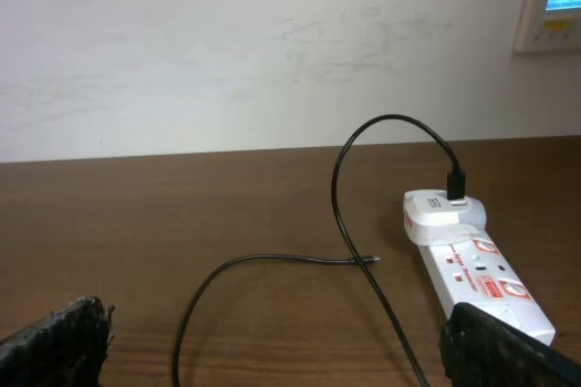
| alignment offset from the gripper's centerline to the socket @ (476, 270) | right by 17 cm and down by 12 cm |
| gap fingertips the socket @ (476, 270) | 27 cm |
